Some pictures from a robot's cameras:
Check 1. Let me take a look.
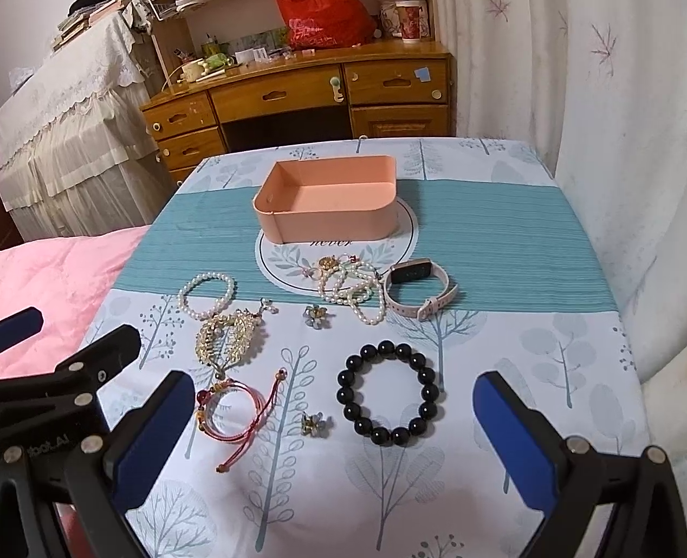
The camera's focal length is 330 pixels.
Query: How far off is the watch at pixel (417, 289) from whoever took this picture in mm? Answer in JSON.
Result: {"estimate_mm": 335}
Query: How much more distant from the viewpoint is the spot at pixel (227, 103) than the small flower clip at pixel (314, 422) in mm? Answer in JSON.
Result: {"estimate_mm": 781}
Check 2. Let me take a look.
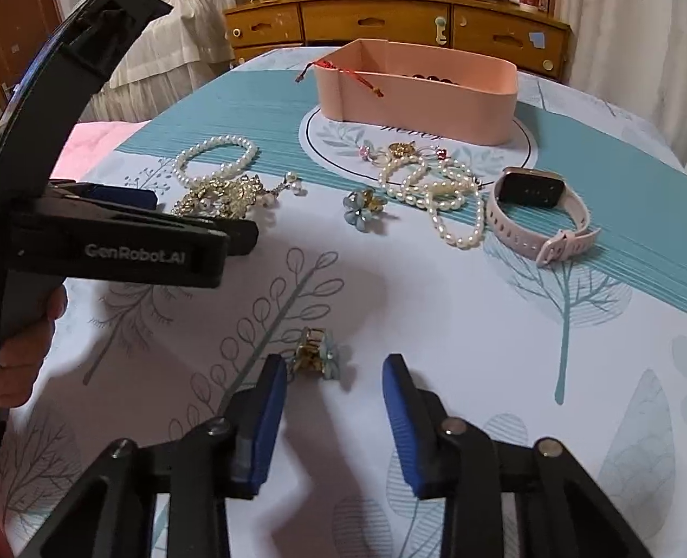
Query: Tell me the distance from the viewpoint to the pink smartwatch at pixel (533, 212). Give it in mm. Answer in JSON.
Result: {"estimate_mm": 181}
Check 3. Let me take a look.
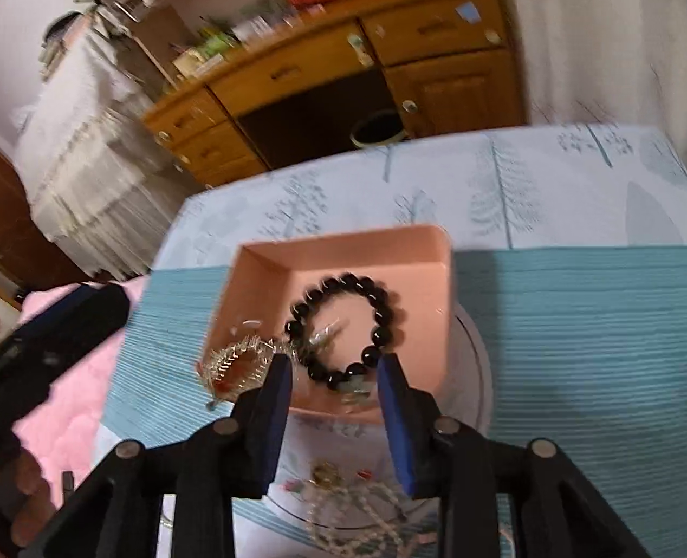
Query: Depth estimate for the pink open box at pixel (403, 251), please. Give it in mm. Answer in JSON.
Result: {"estimate_mm": 239}
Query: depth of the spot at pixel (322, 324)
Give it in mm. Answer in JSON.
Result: {"estimate_mm": 259}
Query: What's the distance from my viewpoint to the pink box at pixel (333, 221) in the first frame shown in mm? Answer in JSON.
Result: {"estimate_mm": 375}
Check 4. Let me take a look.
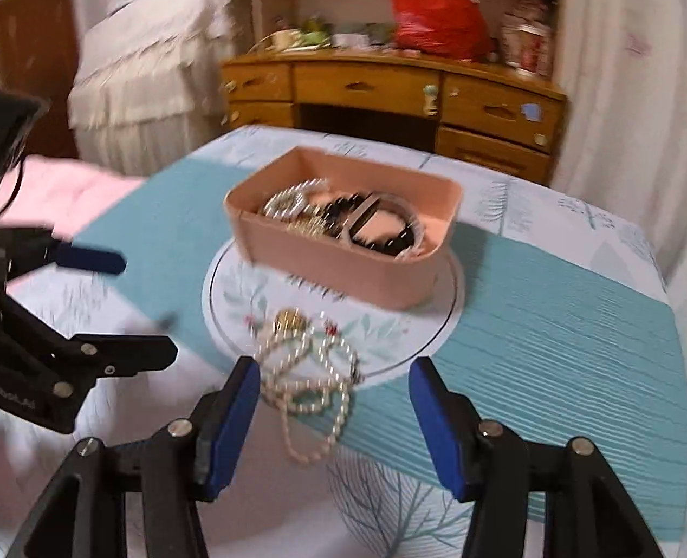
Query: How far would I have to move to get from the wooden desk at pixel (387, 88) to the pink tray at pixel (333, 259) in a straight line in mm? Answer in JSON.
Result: {"estimate_mm": 843}
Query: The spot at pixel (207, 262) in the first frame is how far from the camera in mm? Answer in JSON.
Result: {"estimate_mm": 411}
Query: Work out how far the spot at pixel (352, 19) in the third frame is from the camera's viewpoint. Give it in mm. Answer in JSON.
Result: {"estimate_mm": 604}
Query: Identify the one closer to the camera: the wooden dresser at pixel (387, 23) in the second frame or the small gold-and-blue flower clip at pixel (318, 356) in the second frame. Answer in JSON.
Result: {"estimate": "small gold-and-blue flower clip"}
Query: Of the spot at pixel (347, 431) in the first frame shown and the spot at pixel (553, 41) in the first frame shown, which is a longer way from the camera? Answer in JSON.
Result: {"estimate": "spot at pixel (553, 41) in the first frame shown"}
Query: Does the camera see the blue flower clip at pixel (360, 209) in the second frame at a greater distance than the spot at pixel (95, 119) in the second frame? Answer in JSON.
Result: {"estimate": false}
